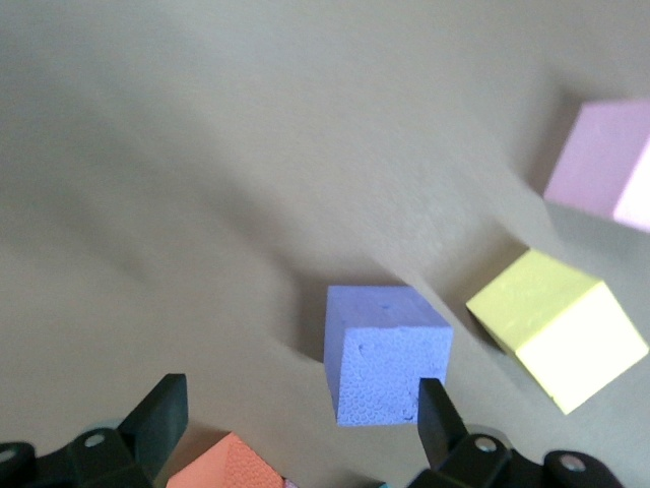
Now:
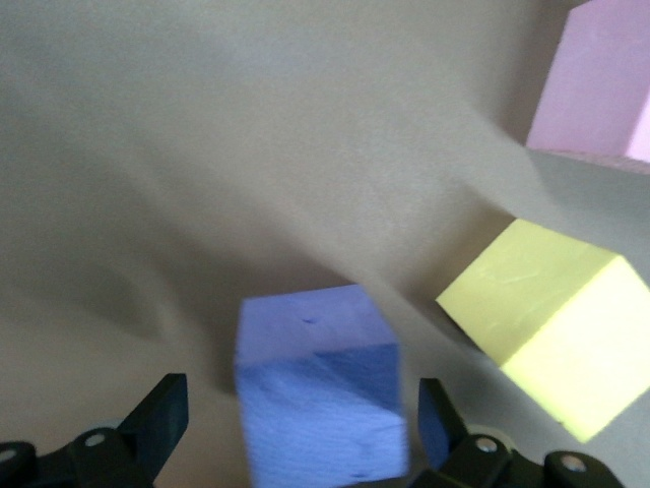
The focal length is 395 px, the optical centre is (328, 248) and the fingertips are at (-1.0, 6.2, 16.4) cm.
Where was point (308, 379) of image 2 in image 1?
[390, 344]
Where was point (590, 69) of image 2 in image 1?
[593, 153]
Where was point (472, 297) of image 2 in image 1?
[495, 303]
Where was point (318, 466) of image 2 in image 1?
[384, 407]
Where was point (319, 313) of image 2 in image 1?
[390, 302]
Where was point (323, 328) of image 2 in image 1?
[397, 313]
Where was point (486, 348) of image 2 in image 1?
[505, 339]
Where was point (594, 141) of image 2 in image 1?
[591, 203]
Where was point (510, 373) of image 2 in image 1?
[520, 359]
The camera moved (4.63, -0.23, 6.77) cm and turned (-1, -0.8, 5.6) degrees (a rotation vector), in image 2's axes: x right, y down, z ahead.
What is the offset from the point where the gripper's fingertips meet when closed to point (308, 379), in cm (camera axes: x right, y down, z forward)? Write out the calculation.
Same point in image 1: (390, 344)
Lens distortion: small
With the camera's turn undone = (390, 344) rotated by (1, 0.8, -5.6) degrees = (404, 330)
Shift in x = 404 - 308 = 96 px
Pixels from centre = 404 - 328 = 76 px
Depth = (focal length * move right - pixels from centre * move ahead) / shift = (395 * 4.63 - 76 * 6.77) / 96 = (1828.85 - 514.52) / 96 = 1314.33 / 96 = 13.7 cm
Right of the camera = (x - centre x) * depth / focal length = (308 - 328) * 13.7 / 395 = -0.7 cm
Down from the camera = (y - centre y) * depth / focal length = (379 - 248) * 13.7 / 395 = 4.5 cm
Offset = (right, down, depth) - fingertips = (-0.7, 4.5, 13.7) - (-1.0, 6.2, 16.4) = (0.3, -1.7, -2.7) cm
Would closing now pinch that exact spot? no
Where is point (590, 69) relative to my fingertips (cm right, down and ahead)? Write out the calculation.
Same point in image 1: (593, 153)
Lens distortion: small
With the camera's turn undone = (593, 153) rotated by (1, 0.8, -5.6) degrees = (591, 119)
Shift in y = 119 - 69 = 50 px
Pixels from centre = 119 - 248 = -129 px
Depth = (focal length * move down - pixels from centre * move ahead) / shift = (395 * (-0.23) - (-129) * 6.77) / 50 = (-90.85 - (-873.33)) / 50 = 782.48 / 50 = 15.6 cm
Right of the camera: about 10.5 cm
Down from the camera: about -7.1 cm
Offset = (right, down, depth) - fingertips = (10.5, -7.1, 15.6) - (-1.0, 6.2, 16.4) = (11.5, -13.3, -0.8) cm
Would closing now pinch that exact spot? no
